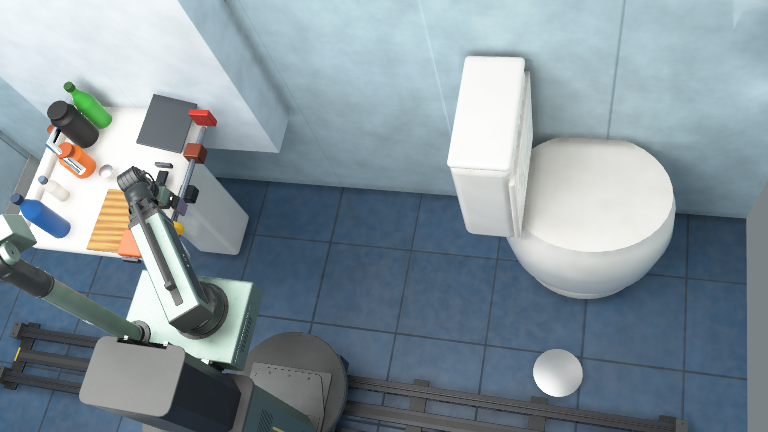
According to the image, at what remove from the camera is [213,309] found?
6.406ft

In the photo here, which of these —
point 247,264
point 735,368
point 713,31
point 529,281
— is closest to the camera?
point 713,31

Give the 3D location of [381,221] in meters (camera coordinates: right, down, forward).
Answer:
(-0.011, 0.024, 3.169)

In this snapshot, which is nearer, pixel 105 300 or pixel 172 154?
pixel 172 154

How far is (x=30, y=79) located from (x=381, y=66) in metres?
1.23

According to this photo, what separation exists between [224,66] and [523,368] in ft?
5.07

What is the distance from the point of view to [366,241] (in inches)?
123.74

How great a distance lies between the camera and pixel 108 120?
2.56 m

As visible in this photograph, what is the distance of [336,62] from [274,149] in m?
0.45

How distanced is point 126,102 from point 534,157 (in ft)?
4.70

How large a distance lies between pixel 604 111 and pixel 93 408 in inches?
92.53

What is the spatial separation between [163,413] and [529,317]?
1.60m

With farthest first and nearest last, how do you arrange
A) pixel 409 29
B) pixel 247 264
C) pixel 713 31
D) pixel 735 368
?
pixel 247 264 → pixel 735 368 → pixel 409 29 → pixel 713 31

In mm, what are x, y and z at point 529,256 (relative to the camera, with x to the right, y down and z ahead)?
(511, 142, 2580)

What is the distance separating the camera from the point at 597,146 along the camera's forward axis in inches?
98.76

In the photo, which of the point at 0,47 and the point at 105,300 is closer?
the point at 0,47

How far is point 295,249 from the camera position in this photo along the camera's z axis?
3.20 metres

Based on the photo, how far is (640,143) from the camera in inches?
98.45

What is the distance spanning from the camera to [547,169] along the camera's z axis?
8.243ft

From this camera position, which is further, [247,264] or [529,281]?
[247,264]

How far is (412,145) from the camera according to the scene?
2.81 m

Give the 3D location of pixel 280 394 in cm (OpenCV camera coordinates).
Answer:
(-37.6, 64.8, 266.8)

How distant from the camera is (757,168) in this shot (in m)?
2.51
